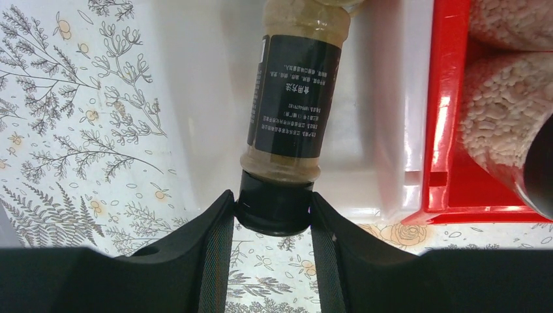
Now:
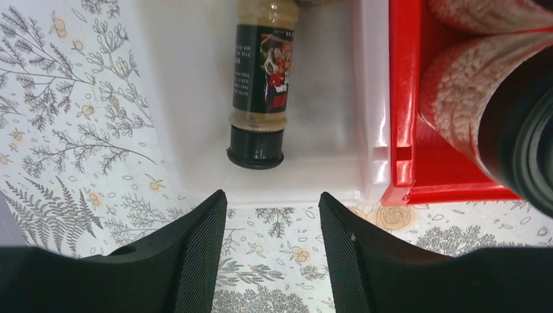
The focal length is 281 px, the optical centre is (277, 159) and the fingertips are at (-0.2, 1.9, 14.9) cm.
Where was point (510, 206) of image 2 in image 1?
[532, 225]
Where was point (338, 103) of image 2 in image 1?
[358, 116]
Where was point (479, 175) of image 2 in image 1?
[508, 196]
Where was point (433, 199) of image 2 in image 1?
[457, 219]
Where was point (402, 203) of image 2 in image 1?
[425, 223]
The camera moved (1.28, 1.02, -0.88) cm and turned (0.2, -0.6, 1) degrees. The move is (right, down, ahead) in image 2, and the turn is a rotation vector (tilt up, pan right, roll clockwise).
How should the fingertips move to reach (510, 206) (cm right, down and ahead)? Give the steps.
In image 1: (532, 225)
Lens distortion: small
Corrected for the turn = (532, 225) rotated by (-0.2, 0.6, -1) degrees = (539, 222)
Parallax in x = 539 - 510 = 29 px
Pixels from centre = 539 - 277 = 262 px
Depth = (focal length · move right - pixels from centre · move ahead) / parallax = (281 · 1.28 - 262 · (-0.88)) / 29 = (359.68 - (-230.56)) / 29 = 590.24 / 29 = 20.4 cm
Right of the camera ≈ 17.2 cm
Down from the camera ≈ 3.5 cm
From the fingertips = (right, down, depth) - fingertips = (17.2, 3.5, 20.4) - (-0.2, 1.9, 14.9) = (17.4, 1.6, 5.5) cm
Would closing now pinch that exact spot? no
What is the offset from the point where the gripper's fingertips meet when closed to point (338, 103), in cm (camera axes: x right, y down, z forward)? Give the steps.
In image 1: (358, 116)
Lens distortion: small
Corrected for the turn = (358, 116) rotated by (-0.2, 0.6, -1) degrees = (360, 115)
Parallax in x = 360 - 338 = 22 px
Pixels from centre = 360 - 277 = 83 px
Depth = (focal length · move right - pixels from centre · move ahead) / parallax = (281 · 1.28 - 83 · (-0.88)) / 22 = (359.68 - (-73.04)) / 22 = 432.72 / 22 = 19.7 cm
Right of the camera = (x - centre x) · depth / focal length = (338 - 277) · 19.7 / 281 = 4.3 cm
Down from the camera = (y - centre y) · depth / focal length = (103 - 159) · 19.7 / 281 = -3.9 cm
From the fingertips = (right, down, depth) - fingertips = (4.3, -3.9, 19.7) - (-0.2, 1.9, 14.9) = (4.5, -5.8, 4.8) cm
Would closing now pinch that exact spot? no
